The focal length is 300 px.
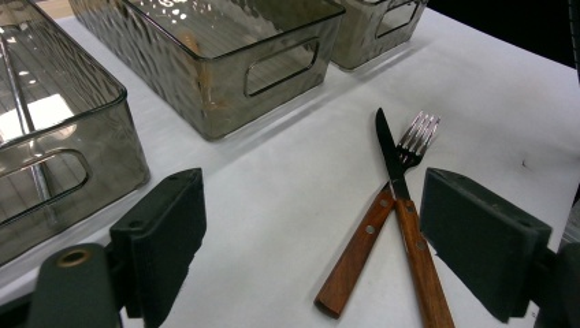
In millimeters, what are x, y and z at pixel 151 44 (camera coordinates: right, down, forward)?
(-106, -92, 225)

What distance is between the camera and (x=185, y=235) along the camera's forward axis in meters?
0.08

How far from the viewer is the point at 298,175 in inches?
9.23

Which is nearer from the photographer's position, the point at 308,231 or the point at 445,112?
the point at 308,231

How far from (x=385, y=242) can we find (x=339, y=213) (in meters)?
0.04

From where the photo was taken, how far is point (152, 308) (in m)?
0.07

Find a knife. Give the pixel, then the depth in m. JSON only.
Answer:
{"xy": [391, 155], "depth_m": 0.251}

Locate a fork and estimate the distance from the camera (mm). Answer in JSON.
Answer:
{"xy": [417, 134], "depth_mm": 284}

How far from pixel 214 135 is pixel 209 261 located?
101 millimetres

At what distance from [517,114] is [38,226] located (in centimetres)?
44.2

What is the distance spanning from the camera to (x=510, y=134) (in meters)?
0.31

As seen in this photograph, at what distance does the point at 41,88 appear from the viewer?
9.94 inches

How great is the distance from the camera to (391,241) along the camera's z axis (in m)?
0.21

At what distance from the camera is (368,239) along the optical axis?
7.70 inches

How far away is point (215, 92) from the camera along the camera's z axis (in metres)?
0.21

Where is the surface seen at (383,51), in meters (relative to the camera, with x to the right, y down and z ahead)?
(0.117, -0.141, 0.369)

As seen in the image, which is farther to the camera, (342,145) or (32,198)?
(342,145)

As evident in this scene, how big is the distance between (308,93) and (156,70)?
0.14 meters

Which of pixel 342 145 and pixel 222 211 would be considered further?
pixel 342 145
